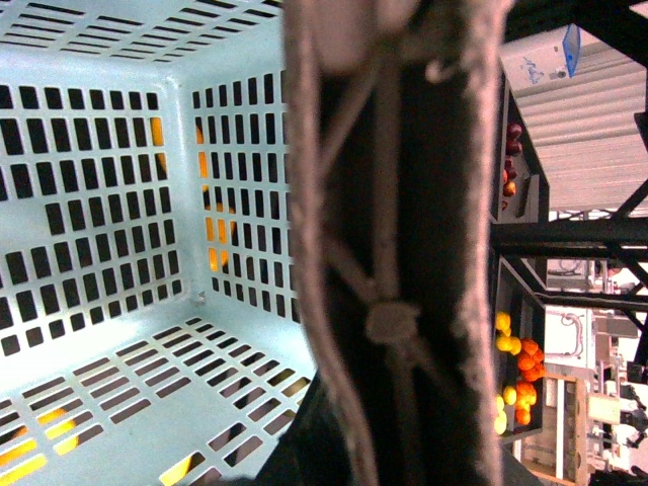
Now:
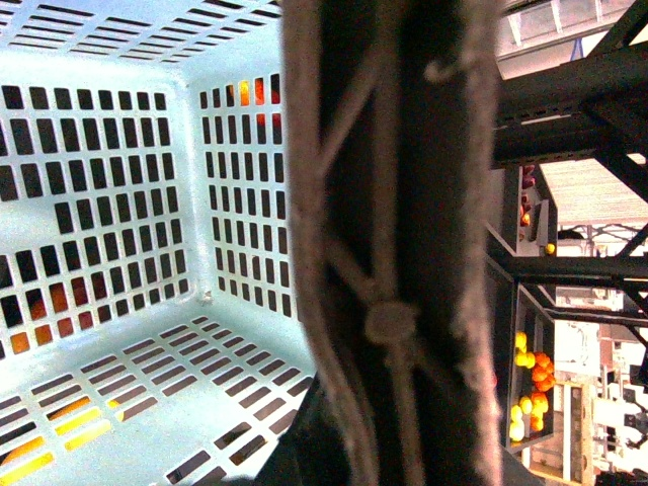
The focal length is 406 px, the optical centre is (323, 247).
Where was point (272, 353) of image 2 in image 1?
[267, 354]
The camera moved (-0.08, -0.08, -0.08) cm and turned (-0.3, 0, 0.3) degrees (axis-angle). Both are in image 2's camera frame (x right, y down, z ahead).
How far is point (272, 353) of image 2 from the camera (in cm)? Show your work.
In image 1: (267, 354)
Lens distortion: small
Without the rotation = (267, 354) rotated by (0.3, 0, -0.3) degrees = (268, 352)
Shift in x = 268 − 272 = -4 px, too small to triangulate
Depth ≈ 30.3 cm
